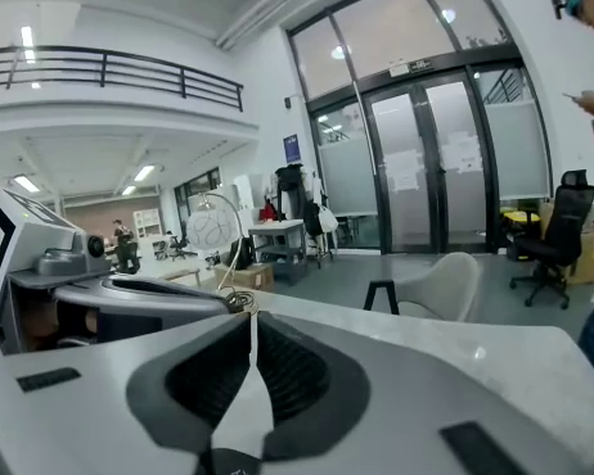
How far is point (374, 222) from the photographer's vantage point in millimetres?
2987

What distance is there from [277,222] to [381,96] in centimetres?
240.8

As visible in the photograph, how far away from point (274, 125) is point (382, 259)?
9.176ft

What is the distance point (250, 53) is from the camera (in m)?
2.838

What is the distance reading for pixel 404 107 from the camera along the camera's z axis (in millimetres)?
2300

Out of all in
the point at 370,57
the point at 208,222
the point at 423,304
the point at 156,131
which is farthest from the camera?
the point at 370,57

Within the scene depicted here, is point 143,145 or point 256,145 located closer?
point 143,145

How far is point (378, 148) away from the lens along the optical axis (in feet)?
8.756

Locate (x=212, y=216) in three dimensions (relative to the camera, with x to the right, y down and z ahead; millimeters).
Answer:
(-222, -55, 479)

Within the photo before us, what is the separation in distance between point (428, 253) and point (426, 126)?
1.736 metres

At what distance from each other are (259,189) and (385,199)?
2125mm

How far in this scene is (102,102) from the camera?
114.0 cm

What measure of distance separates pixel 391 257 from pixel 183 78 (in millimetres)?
4209

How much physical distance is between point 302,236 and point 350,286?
83.5cm

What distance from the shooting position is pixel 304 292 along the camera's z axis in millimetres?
2165

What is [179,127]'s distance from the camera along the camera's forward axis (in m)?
2.041

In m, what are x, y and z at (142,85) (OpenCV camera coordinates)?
(-2.006, -2.079, 1.625)

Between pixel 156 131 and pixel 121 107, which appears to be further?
pixel 156 131

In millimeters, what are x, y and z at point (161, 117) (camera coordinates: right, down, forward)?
(-1679, -1546, 1810)

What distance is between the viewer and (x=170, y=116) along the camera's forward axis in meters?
1.913

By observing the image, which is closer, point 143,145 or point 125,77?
point 125,77

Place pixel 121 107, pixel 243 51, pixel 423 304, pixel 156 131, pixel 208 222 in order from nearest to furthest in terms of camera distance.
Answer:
1. pixel 208 222
2. pixel 423 304
3. pixel 121 107
4. pixel 156 131
5. pixel 243 51

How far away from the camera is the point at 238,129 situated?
2.942 metres
